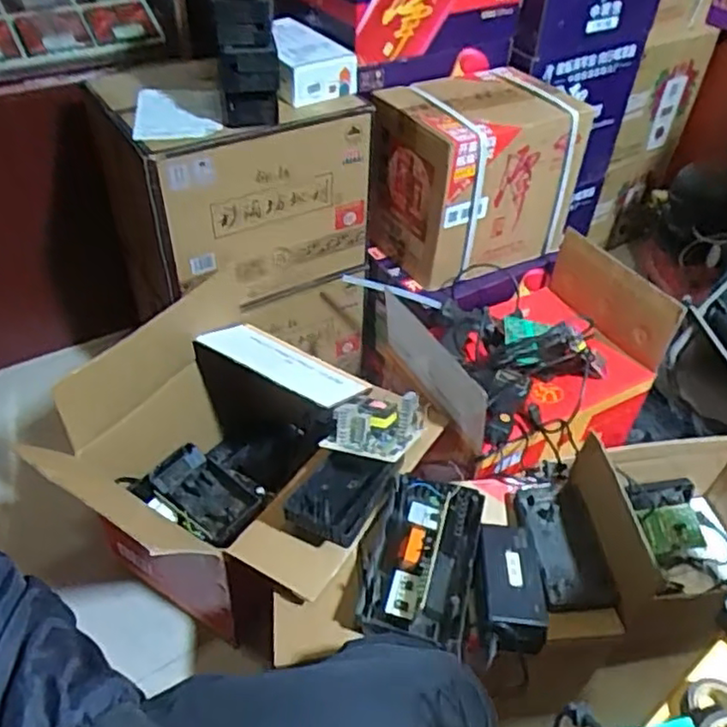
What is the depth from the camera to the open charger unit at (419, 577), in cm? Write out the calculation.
Edges: (430, 481), (408, 635)
Physical size across the line of sight ≈ 19.8 cm
Apparent size = √((430 - 408)² + (635 - 481)²) = 156 px
Focal length ≈ 660 px
Distance from the camera = focal length · physical size / apparent size = 660 · 19.8 / 156 = 83.8 cm
